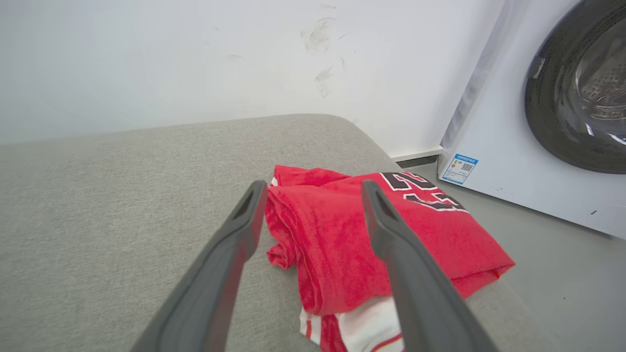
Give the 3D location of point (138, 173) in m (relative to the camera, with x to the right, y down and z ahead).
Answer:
(-0.204, 0.000, 0.278)

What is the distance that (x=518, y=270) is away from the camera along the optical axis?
27.29 inches

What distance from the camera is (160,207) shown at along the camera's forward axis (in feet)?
0.783

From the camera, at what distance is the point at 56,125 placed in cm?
46.3

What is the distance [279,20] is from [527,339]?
594 millimetres

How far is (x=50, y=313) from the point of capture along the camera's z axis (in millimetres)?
156

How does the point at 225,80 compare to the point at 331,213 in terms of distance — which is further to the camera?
the point at 225,80

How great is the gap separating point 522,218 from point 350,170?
92.3 cm

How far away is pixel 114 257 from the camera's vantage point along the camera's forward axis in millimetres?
193

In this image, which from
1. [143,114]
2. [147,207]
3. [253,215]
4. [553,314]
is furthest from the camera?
[553,314]

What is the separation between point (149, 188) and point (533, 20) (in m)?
0.877

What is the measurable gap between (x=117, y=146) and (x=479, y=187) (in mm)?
1046

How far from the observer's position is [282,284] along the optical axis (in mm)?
192

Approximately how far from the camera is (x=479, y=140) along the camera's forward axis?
2.504 feet

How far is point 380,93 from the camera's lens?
0.670 meters

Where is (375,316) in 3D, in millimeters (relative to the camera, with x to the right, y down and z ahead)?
(44, 100, 164)

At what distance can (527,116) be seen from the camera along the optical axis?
0.666m

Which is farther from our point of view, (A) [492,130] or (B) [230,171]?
(A) [492,130]

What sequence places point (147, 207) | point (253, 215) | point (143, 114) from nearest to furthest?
point (253, 215) → point (147, 207) → point (143, 114)

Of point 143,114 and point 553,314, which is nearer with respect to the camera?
point 143,114

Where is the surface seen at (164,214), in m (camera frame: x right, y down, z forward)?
(-0.144, 0.041, 0.231)

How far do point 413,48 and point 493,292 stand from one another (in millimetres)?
610

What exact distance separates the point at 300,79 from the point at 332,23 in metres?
0.139
